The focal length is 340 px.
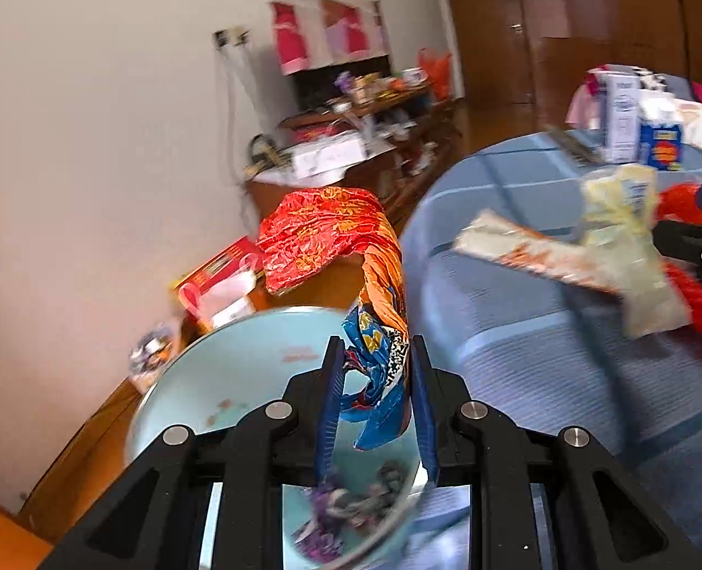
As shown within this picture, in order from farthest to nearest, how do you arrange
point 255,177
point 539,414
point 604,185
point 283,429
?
point 255,177 → point 604,185 → point 539,414 → point 283,429

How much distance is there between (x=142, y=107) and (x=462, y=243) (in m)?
1.212

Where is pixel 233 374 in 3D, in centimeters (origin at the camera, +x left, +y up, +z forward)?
(11.0, -8.4, 30.0)

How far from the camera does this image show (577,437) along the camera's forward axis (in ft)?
0.194

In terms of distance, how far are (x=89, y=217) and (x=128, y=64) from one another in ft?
1.806

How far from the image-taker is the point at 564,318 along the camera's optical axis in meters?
0.185

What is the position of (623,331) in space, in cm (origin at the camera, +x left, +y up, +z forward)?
(-16.8, -3.3, 16.1)

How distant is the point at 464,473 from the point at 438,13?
419.3 centimetres

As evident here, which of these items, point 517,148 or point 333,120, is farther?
point 333,120

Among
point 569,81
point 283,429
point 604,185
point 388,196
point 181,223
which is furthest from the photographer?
point 569,81

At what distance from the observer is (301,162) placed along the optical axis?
1101mm

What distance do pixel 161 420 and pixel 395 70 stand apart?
9.127 feet

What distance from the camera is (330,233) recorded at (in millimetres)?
160

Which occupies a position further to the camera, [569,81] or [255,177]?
[569,81]

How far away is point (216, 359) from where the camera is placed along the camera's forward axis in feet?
0.935

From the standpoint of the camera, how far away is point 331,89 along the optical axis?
146.8cm

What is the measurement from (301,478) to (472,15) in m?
4.326

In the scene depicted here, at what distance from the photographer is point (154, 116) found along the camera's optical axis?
0.971m

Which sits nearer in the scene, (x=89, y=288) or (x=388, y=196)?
(x=89, y=288)

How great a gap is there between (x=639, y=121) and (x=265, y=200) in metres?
1.326

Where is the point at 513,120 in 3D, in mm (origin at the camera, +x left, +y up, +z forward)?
(-1561, 1592, 2764)

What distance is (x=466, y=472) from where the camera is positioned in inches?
2.50

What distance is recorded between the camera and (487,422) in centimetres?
7.1
